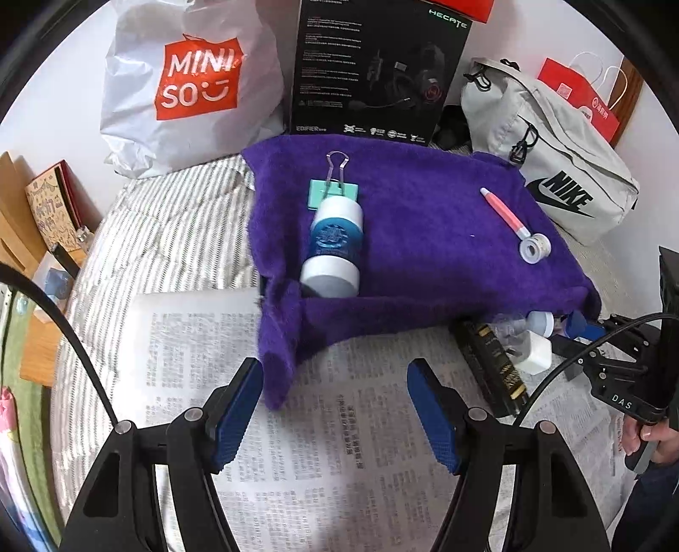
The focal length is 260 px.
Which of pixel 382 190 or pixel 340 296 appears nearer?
pixel 340 296

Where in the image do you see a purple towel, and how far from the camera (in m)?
(425, 237), 0.224 m

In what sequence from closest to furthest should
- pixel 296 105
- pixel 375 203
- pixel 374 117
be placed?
pixel 375 203, pixel 296 105, pixel 374 117

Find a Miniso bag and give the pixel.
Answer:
(190,89)

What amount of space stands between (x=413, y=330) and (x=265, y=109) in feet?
0.944

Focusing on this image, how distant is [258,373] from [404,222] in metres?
0.189

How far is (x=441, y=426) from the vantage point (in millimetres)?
72

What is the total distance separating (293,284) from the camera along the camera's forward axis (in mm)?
141

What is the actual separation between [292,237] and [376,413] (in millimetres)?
138

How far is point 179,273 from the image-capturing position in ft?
0.596

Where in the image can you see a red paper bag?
(581, 93)

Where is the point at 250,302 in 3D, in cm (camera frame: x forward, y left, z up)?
(17.4, 5.9, -0.5)

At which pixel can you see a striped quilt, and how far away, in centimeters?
(170,229), 20.3 centimeters

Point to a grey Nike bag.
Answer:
(551, 156)

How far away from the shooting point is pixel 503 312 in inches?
6.70

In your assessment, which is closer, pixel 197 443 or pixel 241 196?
pixel 197 443

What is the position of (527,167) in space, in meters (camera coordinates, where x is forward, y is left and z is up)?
(0.264, -0.275, 0.184)

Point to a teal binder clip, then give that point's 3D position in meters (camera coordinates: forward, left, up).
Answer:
(333, 189), at (0.218, 0.002, 0.094)

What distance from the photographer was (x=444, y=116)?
35.6 cm

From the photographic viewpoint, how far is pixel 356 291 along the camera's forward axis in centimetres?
15.9

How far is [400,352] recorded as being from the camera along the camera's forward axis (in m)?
0.170

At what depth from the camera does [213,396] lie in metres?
0.081

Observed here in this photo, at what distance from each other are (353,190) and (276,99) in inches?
6.77
